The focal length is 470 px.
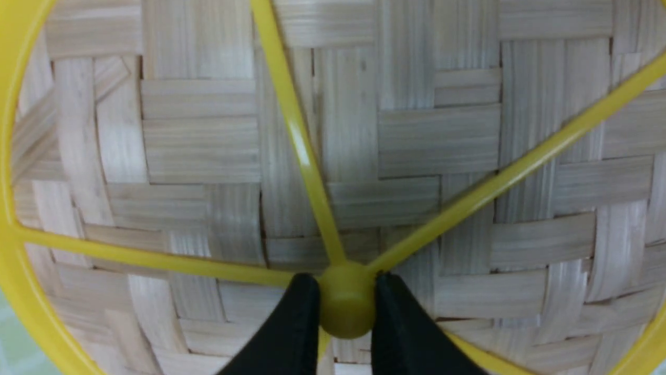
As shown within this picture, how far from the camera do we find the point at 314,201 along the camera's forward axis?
0.400 ft

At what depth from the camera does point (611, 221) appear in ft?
0.404

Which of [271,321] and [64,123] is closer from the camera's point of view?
[271,321]

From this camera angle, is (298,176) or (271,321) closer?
(271,321)

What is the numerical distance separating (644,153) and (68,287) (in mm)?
165

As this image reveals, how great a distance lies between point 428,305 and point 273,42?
0.079 m

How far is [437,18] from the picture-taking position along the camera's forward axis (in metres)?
0.111

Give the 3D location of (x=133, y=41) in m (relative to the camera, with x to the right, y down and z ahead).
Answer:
(-0.052, -0.038, 0.124)

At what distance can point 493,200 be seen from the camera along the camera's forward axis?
12.0 cm

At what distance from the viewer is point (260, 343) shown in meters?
0.083

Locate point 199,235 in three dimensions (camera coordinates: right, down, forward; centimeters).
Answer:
(-3.7, 1.3, 13.1)

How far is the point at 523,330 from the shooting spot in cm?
13.1

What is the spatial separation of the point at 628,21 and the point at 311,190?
84 mm

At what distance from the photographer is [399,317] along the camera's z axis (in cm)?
9.2

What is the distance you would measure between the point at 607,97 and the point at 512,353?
73 millimetres

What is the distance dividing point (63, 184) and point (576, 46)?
13.8 cm

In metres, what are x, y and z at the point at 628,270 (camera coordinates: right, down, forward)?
(0.079, 0.022, 0.127)

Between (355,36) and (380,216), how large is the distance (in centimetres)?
4.5

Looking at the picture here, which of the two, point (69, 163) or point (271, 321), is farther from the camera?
point (69, 163)

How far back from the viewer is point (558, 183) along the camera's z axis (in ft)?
0.392

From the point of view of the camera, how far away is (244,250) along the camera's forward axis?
129 millimetres
